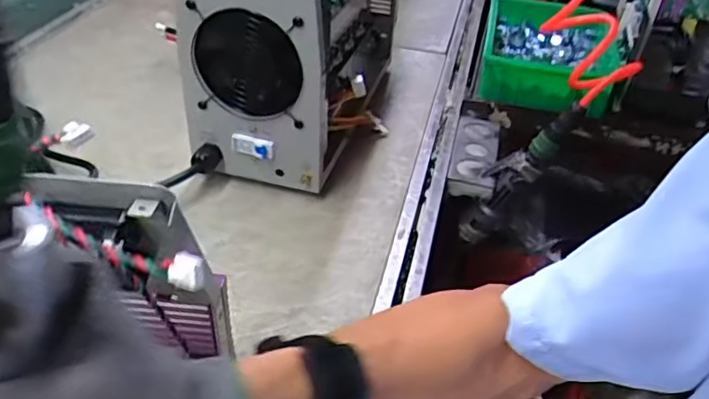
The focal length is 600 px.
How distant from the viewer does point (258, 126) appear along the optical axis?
0.62m

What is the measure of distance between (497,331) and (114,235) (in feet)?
0.76

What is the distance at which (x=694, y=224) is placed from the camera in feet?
0.95

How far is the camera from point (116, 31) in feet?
3.41

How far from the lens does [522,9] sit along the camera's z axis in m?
1.02

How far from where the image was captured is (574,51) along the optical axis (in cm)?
95.0

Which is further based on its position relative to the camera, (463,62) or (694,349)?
(463,62)

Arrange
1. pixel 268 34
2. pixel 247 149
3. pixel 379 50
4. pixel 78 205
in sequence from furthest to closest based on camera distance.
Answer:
pixel 379 50, pixel 247 149, pixel 268 34, pixel 78 205

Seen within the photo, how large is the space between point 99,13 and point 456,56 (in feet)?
2.07

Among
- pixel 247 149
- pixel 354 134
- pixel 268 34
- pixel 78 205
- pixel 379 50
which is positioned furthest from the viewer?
pixel 379 50

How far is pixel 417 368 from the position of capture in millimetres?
338

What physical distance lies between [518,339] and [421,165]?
39.9 cm

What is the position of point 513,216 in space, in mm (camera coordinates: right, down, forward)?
(275, 29, 1038)

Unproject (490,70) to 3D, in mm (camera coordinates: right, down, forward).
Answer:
(183, -173, 807)

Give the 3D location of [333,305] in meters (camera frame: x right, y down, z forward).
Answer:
(-0.019, 0.097, 0.548)

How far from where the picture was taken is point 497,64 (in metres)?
0.81

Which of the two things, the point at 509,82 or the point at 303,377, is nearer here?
the point at 303,377

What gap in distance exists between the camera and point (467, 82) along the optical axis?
909mm

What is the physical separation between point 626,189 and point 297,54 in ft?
2.41

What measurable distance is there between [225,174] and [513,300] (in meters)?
0.39

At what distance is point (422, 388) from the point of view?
0.34m

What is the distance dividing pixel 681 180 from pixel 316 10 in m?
0.35

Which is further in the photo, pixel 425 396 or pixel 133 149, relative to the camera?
pixel 133 149
